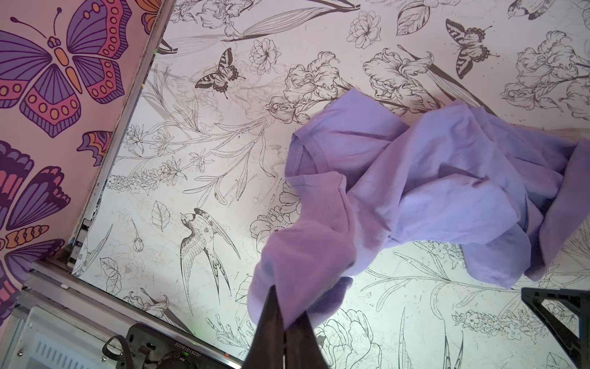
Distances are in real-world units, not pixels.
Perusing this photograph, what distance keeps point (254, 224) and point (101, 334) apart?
0.990ft

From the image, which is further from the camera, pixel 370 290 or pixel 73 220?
pixel 73 220

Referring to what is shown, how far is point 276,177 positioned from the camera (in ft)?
1.12

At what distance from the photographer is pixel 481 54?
12.86 inches

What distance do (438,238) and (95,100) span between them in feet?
1.97

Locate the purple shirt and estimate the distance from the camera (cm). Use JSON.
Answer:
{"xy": [431, 178], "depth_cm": 27.7}

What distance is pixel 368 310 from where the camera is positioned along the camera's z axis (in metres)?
0.30

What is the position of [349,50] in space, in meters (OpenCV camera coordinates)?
(0.108, -0.207, 0.351)

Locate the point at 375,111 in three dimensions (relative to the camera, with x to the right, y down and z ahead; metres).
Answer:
(0.141, -0.101, 0.323)

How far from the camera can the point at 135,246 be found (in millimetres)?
352

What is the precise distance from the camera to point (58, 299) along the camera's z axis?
35.3 cm

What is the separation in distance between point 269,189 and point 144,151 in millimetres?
236

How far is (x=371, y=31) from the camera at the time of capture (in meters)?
0.35

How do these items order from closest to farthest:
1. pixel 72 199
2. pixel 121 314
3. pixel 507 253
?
pixel 507 253
pixel 121 314
pixel 72 199

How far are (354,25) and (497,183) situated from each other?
1.012 feet

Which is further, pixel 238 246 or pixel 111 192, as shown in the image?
pixel 111 192

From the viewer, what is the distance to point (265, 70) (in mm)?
363

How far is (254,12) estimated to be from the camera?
14.85 inches
